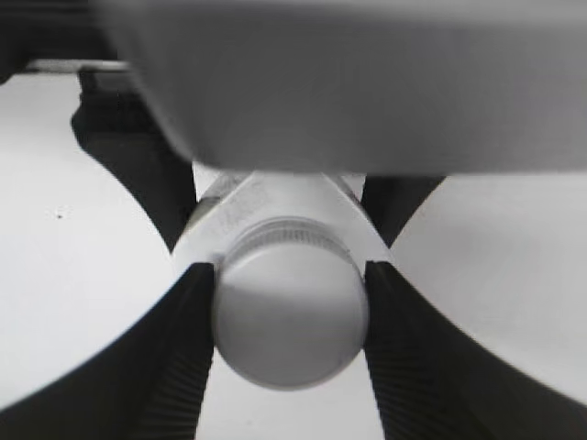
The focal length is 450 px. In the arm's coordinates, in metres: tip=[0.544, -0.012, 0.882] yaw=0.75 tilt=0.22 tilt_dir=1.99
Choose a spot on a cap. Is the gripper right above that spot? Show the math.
Cap: at (289, 316)
Spot straight below the gripper: (291, 297)
Gap right in the image ~ -0.001 m
Gap up in the image ~ 0.001 m
Image right, in the arm's axes = (cos(yaw), sin(yaw)) = (cos(0.75), sin(0.75)) = (0.732, 0.682)
Image up, in the arm's axes = (-sin(yaw), cos(yaw)) = (-0.682, 0.732)
Move = gap right * image right + gap up * image up = -0.001 * (0.732, 0.682) + 0.001 * (-0.682, 0.732) = (-0.001, 0.000) m
Target = tip + move = (0.544, -0.012) + (-0.001, 0.000) = (0.543, -0.012) m
Distance to move = sqrt((-0.001)**2 + 0.000**2) = 0.001 m
Lined up (within 0.02 m)? 0.001 < 0.02, so yes
